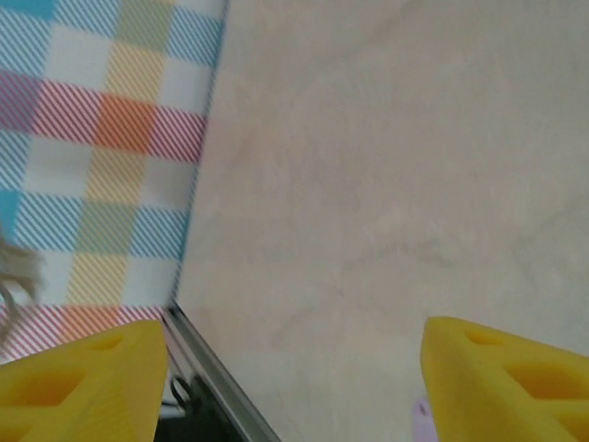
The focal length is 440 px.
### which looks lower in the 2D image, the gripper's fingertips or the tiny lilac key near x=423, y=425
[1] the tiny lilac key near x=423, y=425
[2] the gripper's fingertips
1

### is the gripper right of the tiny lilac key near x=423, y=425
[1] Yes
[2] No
2

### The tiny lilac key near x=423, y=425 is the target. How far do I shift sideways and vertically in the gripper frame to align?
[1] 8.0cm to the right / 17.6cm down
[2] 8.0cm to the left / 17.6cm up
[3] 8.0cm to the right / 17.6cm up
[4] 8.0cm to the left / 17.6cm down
1

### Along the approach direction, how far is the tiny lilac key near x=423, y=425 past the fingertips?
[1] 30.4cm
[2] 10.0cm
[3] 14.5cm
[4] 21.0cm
2

